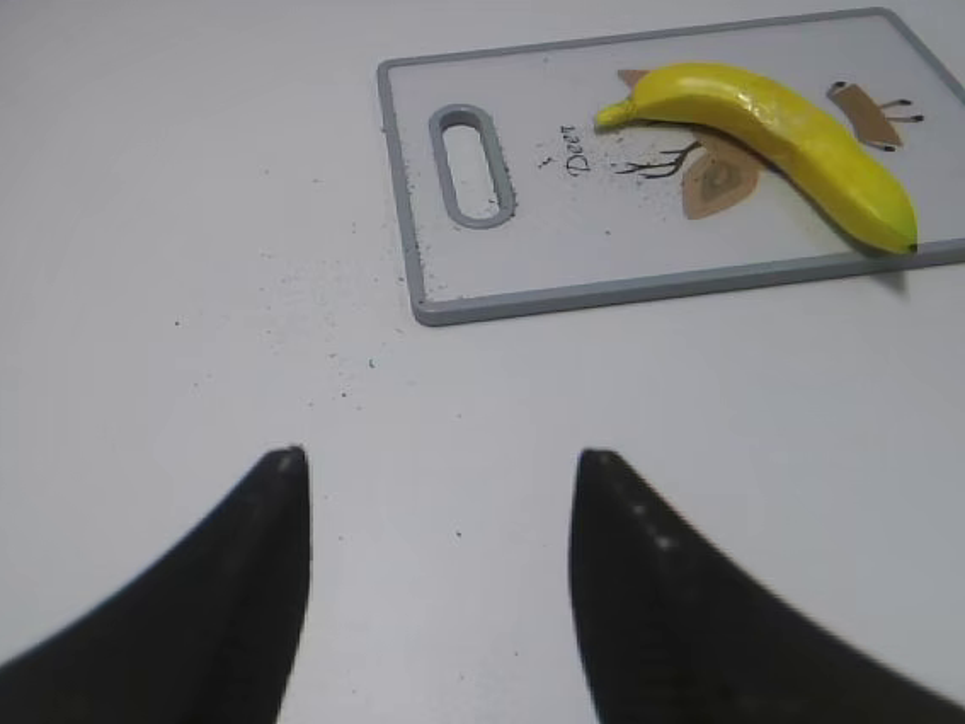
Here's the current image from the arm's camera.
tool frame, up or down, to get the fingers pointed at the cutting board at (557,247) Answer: The gripper should go down.
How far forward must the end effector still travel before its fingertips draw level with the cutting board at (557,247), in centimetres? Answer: About 33.5 cm along the axis.
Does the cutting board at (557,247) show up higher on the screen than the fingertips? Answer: Yes.
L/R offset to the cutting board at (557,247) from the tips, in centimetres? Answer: Estimate: 6.8 cm to the right.
